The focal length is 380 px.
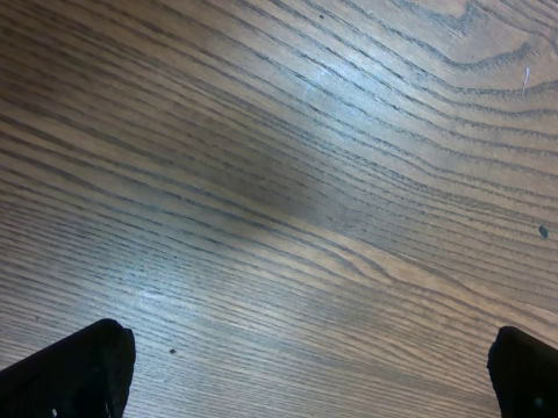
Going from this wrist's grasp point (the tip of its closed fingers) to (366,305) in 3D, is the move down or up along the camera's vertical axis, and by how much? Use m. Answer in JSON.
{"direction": "down", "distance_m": 0.021}

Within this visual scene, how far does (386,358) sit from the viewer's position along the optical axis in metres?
0.23

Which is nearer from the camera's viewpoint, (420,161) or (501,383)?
(501,383)

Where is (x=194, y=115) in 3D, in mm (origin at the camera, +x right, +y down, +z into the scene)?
(-36, -41, 167)

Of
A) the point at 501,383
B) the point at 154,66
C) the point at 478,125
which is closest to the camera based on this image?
the point at 501,383

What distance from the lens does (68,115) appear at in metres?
0.16

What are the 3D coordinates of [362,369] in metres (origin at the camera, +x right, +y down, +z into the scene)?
(0.051, 0.099, 0.229)

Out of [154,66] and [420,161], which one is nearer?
[154,66]

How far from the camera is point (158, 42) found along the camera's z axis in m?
0.16

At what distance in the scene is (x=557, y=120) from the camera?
0.18m

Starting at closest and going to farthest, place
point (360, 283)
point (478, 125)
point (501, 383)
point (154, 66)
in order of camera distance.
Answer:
point (501, 383) < point (154, 66) < point (478, 125) < point (360, 283)

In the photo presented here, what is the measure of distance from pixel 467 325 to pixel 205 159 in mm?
186

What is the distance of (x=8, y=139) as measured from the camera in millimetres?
164

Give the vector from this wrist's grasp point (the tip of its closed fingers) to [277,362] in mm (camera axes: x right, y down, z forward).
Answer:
(-7, 56, 125)

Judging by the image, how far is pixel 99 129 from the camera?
0.544ft

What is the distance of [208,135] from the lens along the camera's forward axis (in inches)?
6.73

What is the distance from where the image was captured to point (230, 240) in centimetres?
19.0

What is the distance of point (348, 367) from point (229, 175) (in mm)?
139

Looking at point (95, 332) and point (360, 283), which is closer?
point (95, 332)

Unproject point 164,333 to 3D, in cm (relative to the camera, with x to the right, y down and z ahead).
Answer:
(-6.0, 6.6, 20.5)

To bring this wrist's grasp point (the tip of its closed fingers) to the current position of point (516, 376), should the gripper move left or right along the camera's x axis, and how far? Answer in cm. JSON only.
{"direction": "right", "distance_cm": 4.7}

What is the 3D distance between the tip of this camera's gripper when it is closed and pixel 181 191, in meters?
0.11

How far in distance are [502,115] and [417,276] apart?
0.10m

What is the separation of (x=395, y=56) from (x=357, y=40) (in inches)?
0.76

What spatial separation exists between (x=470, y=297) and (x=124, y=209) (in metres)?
0.20

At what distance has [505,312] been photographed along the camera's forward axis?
22.5cm

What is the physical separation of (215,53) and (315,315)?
142mm
